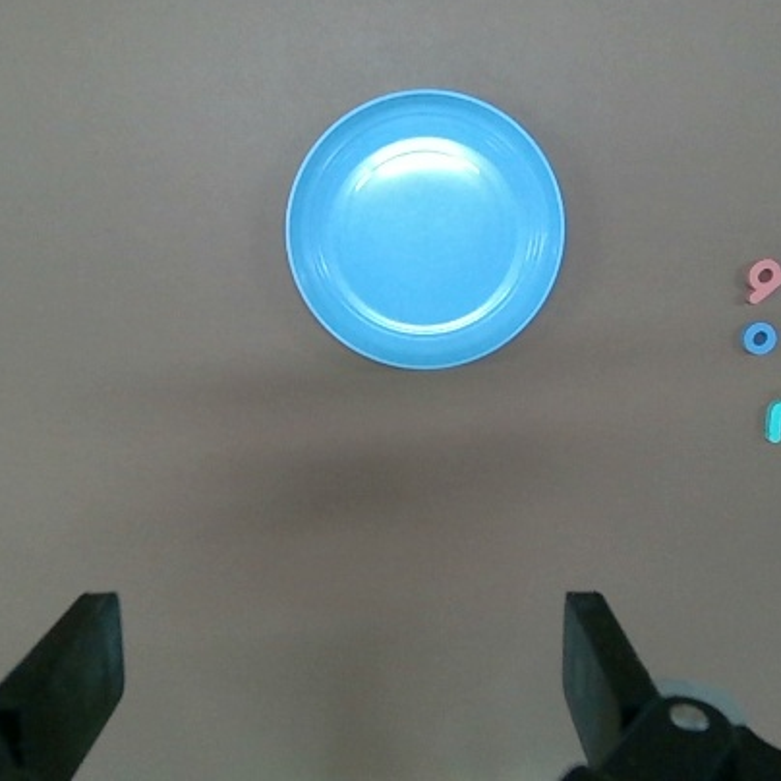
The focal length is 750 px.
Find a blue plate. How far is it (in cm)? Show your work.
Position in the image: (422, 231)
Edges: (425, 91), (425, 368)
Span in the image = 368 - 91 = 277 px
Physical span ≈ 19.7 cm
Distance from the camera = focal length · physical span / span in the image = 750 · 19.7 / 277 = 53.3 cm
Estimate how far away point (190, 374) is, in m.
0.57
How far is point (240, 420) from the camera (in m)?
0.58
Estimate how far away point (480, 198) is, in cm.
54.7
